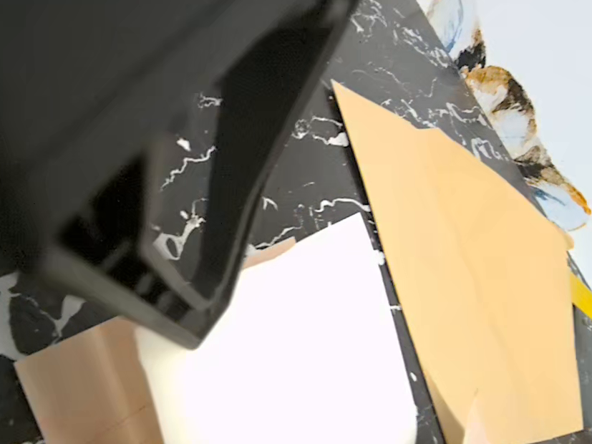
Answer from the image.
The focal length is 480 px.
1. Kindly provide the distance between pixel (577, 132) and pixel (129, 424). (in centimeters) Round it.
It comes to 58 cm.
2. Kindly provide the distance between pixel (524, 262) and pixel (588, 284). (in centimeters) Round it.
It comes to 28 cm.
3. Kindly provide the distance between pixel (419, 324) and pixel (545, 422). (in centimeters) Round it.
It comes to 11 cm.
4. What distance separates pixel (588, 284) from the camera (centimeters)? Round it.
Approximately 60 cm.
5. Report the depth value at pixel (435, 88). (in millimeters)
I'd say 513 mm.
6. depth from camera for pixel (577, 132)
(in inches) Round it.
Somewhere near 23 in.
